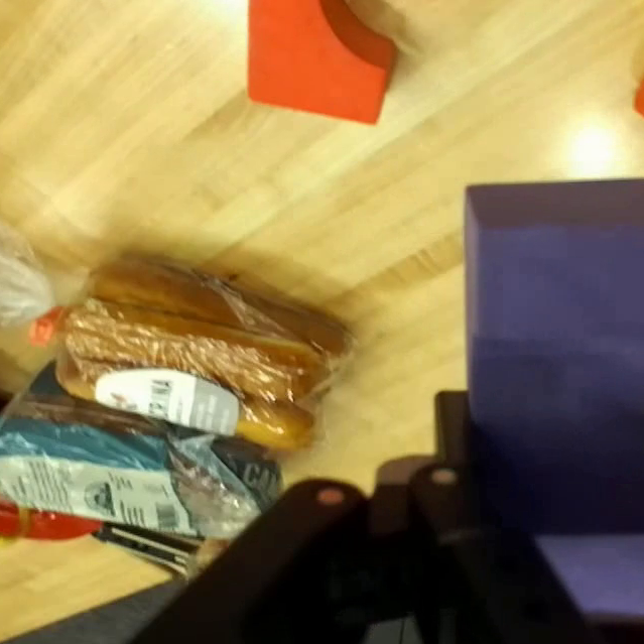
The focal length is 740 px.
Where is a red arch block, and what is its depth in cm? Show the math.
Position in the image: (322, 61)
Opposite edges: (249, 41), (393, 69)
Apparent size = √((393 − 249)² + (69 − 41)²) = 147 px
Actual size ≈ 7.6 cm
Distance from the camera = focal length × actual size / apparent size = 740 × 7.6 / 147 = 38.3 cm
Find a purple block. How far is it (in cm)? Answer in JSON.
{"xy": [590, 250], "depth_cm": 11.9}
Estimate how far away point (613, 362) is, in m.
0.131
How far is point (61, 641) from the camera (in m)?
2.762
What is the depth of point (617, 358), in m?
0.131
